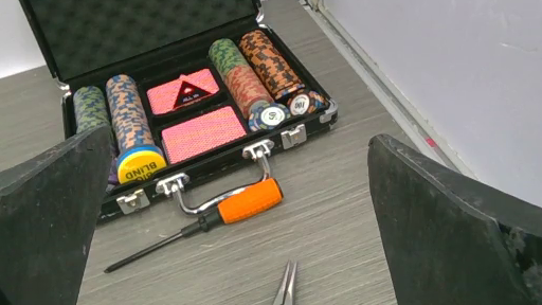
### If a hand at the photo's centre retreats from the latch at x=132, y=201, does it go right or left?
right

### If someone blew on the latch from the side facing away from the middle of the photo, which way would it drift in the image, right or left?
right

